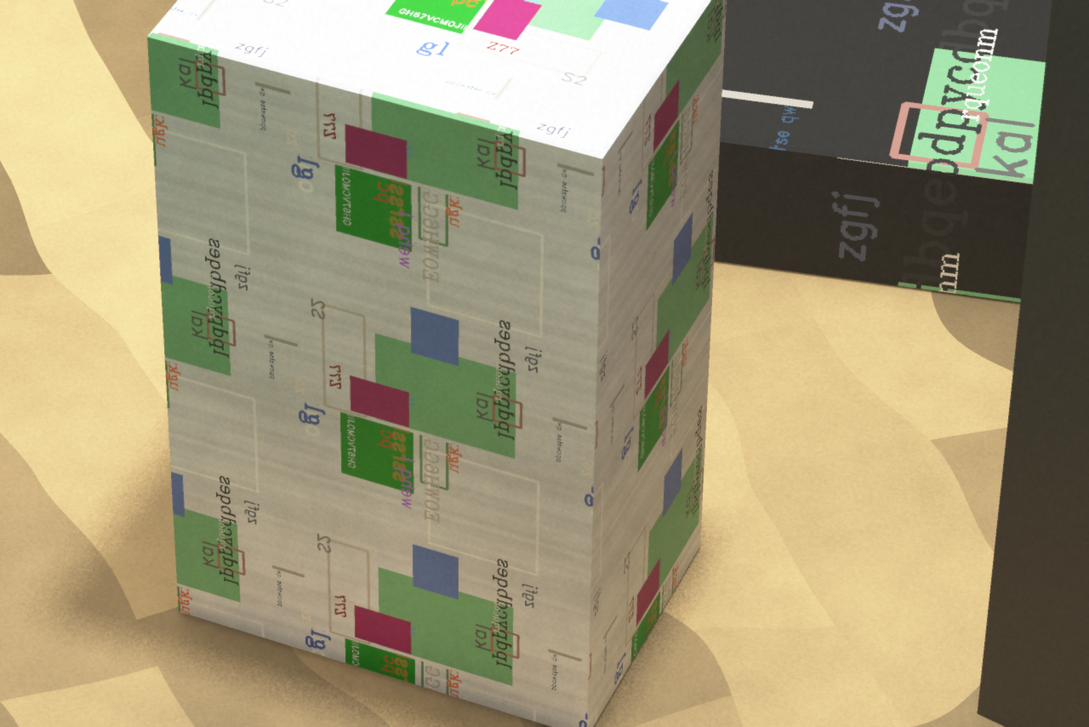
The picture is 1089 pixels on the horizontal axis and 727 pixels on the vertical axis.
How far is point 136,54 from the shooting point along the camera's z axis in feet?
3.669

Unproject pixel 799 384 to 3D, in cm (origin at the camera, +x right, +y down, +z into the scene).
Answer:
(5.8, 0.5, 102.4)

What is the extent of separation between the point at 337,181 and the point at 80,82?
255mm

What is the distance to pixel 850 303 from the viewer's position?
1.047 meters

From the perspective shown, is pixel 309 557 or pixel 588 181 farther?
pixel 309 557

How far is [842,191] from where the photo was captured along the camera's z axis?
1.036 m

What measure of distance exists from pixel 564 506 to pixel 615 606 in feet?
0.132

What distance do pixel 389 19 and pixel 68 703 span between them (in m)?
0.171

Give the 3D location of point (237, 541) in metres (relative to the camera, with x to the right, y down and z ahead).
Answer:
(-0.065, 0.038, 0.941)

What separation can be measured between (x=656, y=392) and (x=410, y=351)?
5.7 cm

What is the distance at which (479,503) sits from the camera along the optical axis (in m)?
0.905

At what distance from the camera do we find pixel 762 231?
1049 mm

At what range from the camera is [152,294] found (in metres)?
1.046

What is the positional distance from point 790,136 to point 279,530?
17.5cm

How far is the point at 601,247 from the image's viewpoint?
0.851 metres

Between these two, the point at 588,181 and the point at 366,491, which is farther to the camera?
the point at 366,491

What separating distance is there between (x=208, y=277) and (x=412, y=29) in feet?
0.232

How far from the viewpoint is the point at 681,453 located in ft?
3.102

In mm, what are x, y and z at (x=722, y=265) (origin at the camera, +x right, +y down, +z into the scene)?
(42, -23, 1057)

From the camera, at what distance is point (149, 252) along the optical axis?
105.8cm
